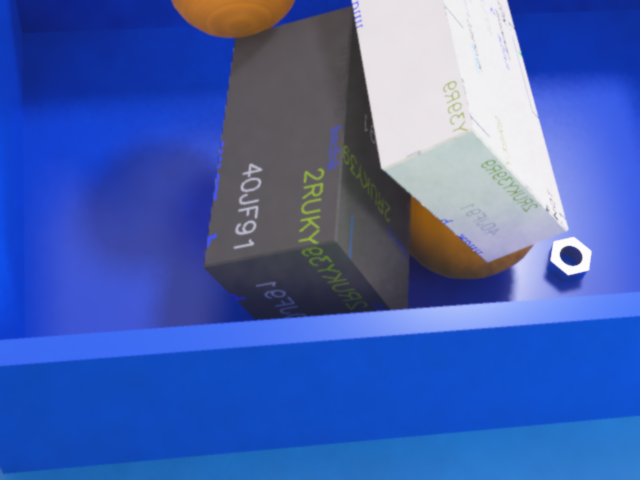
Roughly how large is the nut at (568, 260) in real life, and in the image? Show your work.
Real size ~ 2.2 cm
Edges: (551, 247), (585, 273)
Apparent size = sqrt((585 - 551)**2 + (273 - 247)**2) = 43 px
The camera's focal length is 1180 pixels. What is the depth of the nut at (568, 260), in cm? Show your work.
Distance from the camera = focal length * real size / apparent size = 1180 * 2.2 / 43 = 60.4 cm
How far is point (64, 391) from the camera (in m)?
0.459
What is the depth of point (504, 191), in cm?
47.4
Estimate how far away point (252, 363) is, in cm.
45.8
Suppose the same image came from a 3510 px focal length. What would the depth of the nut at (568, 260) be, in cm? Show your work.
Distance from the camera = focal length * real size / apparent size = 3510 * 2.2 / 43 = 179.6 cm
